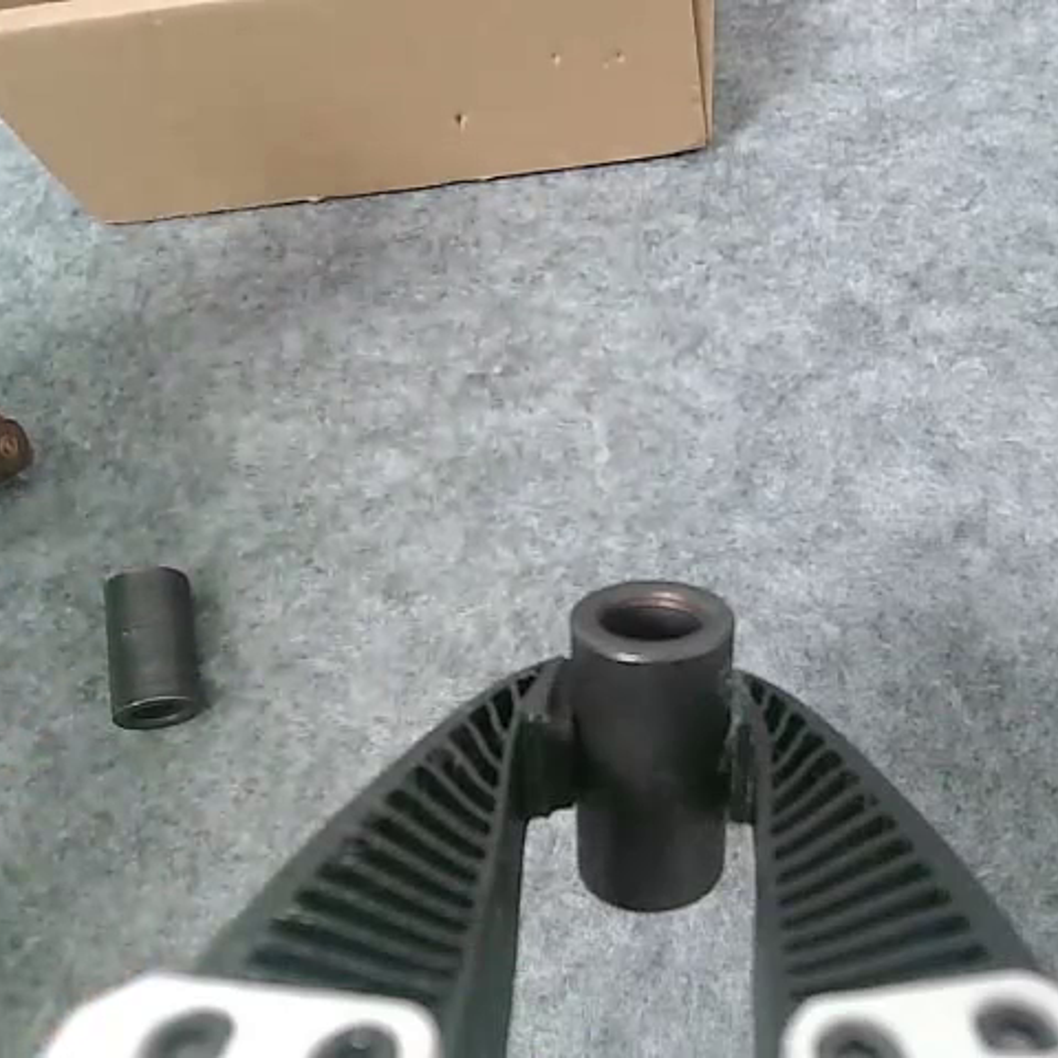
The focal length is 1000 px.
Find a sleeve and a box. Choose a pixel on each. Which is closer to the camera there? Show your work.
Sleeve: pixel (150, 644), depth ≈ 22.6 cm
Box: pixel (360, 100), depth ≈ 26.3 cm
Depths: 22.6 < 26.3
Answer: sleeve
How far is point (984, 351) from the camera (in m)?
0.254
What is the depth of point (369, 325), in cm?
27.4
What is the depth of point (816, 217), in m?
0.277
